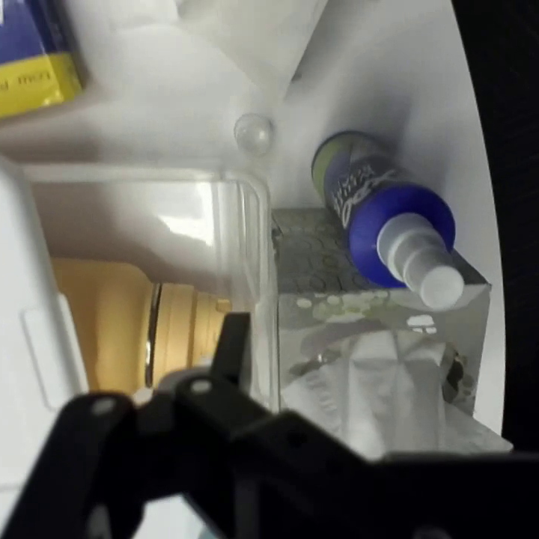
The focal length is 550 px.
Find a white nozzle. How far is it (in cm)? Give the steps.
Location: (411, 248)
Endpoints: (390, 219), (452, 305)
Span in pixels = √((452 - 390)² + (305 - 219)²) = 106 px
True span ≈ 4.6 cm
Depth = focal length · true span / span in pixels = 550 · 4.6 / 106 = 23.9 cm
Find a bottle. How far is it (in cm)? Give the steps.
Location: (394, 215)
Endpoints: (354, 262), (422, 185)
Span in pixels = √((422 - 354)² + (262 - 185)²) = 103 px
True span ≈ 4.6 cm
Depth = focal length · true span / span in pixels = 550 · 4.6 / 103 = 24.6 cm
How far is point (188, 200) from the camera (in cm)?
37.9
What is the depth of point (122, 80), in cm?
34.0
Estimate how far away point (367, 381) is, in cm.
27.3
